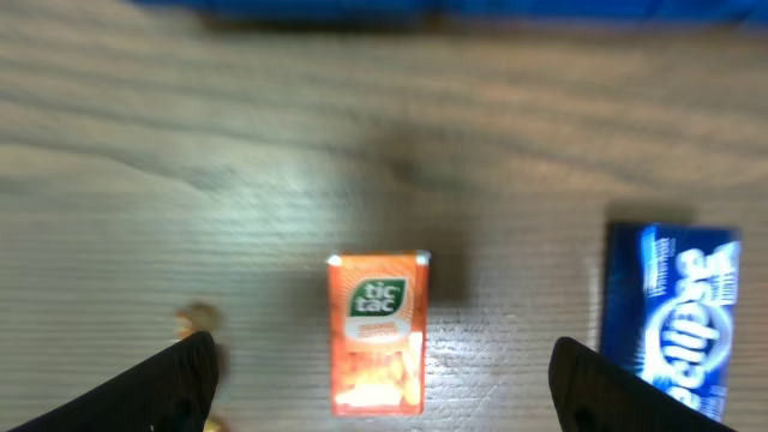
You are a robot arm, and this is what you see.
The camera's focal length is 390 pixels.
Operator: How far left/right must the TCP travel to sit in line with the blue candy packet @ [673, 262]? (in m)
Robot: Right: 0.108m
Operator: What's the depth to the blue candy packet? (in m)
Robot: 0.144m
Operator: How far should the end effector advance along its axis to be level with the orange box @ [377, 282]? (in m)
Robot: 0.048m
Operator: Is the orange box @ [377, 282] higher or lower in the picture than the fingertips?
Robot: Higher
